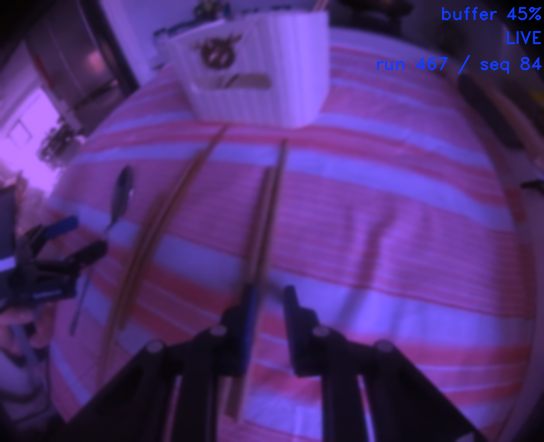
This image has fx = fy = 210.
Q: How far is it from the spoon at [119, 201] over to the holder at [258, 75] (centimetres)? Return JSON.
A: {"estimate_cm": 18.8}
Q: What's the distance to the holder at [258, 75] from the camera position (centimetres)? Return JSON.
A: {"estimate_cm": 15.0}
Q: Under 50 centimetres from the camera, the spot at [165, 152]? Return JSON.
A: {"estimate": true}
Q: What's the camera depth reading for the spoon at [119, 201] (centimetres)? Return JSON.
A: {"estimate_cm": 17.9}
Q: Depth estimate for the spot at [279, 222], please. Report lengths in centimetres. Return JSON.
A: {"estimate_cm": 15.3}
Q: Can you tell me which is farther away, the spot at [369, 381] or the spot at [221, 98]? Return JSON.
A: {"estimate": "spot at [221, 98]"}
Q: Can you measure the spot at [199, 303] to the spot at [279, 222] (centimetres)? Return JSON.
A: {"estimate_cm": 8.1}
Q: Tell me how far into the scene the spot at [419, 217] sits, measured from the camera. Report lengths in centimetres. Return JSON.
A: {"estimate_cm": 13.5}
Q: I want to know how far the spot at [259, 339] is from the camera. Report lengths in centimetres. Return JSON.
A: {"estimate_cm": 11.9}
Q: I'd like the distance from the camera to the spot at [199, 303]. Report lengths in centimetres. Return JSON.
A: {"estimate_cm": 13.4}
